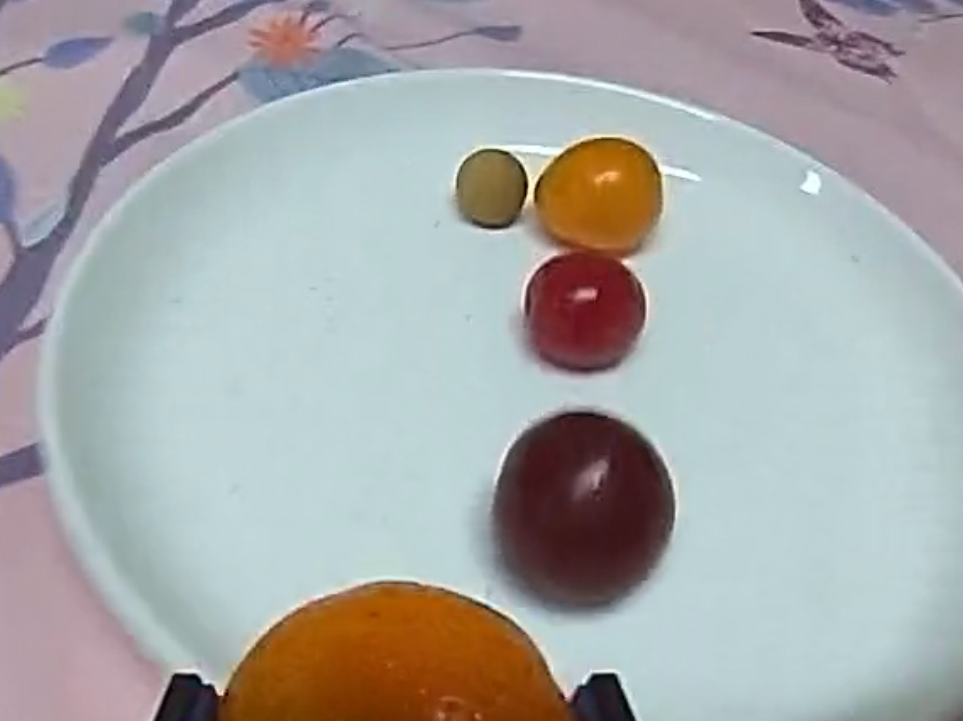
> Assuming the green olive-like fruit @ [491, 183] and the dark plum were identical in real size, which would cover fewer pixels, the dark plum or the green olive-like fruit @ [491, 183]?
the green olive-like fruit
> With image rows numbered from the top starting at zero, is the row number of the green olive-like fruit @ [491, 183] smaller than that of the dark plum?
yes
